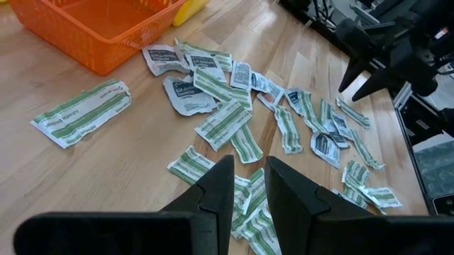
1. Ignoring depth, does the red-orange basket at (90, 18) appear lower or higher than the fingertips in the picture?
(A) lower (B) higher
(B)
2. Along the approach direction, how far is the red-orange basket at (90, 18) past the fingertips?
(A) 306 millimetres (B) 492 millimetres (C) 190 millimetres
(C)
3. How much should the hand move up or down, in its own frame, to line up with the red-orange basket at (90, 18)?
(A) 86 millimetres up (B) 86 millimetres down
(A)
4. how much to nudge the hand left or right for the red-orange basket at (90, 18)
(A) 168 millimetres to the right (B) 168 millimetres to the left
(B)
